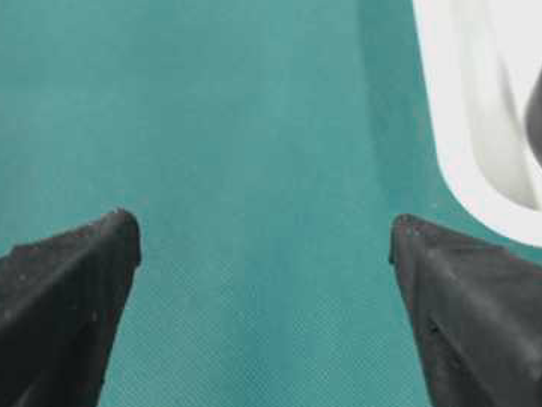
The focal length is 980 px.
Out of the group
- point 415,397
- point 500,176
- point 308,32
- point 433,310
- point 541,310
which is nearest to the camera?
point 541,310

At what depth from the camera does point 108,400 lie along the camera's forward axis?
0.962ft

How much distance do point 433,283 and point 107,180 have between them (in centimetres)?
21.0

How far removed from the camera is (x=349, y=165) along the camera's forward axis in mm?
336

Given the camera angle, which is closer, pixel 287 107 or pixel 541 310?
pixel 541 310

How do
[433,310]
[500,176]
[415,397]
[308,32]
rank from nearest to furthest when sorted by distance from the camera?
[433,310] → [415,397] → [500,176] → [308,32]

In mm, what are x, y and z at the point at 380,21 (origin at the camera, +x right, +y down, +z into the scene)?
(41, -68, 367)

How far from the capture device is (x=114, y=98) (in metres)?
0.346

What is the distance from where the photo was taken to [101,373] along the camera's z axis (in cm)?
14.2

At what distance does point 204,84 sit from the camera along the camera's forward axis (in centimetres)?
35.1

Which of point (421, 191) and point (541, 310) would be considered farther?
point (421, 191)

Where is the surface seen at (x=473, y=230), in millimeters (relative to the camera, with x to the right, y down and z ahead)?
(68, 9, 326)

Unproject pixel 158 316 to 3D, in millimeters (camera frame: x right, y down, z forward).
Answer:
(-35, 35, 307)

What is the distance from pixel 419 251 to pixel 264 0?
0.245 m

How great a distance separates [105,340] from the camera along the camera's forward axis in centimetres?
14.2

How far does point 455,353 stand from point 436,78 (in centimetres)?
19.0

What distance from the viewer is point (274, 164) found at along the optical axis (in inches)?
13.21

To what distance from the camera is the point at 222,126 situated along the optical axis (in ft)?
1.123

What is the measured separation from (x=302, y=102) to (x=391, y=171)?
0.135 feet

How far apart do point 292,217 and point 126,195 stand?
0.056 m

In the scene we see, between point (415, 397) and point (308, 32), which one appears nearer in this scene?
point (415, 397)

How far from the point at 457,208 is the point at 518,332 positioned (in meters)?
0.232

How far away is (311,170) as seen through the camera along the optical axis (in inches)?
13.19
